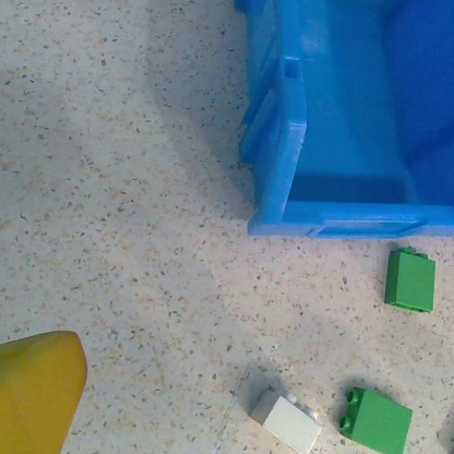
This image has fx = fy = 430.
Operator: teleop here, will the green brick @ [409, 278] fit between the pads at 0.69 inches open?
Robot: No.
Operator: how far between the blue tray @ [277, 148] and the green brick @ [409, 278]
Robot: About 6.2 inches.
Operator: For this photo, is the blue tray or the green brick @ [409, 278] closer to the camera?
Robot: The blue tray.
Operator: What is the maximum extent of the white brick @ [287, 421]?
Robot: About 1.6 inches.
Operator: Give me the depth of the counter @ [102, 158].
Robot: About 11.1 inches.
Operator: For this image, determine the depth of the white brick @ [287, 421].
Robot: About 9.4 inches.
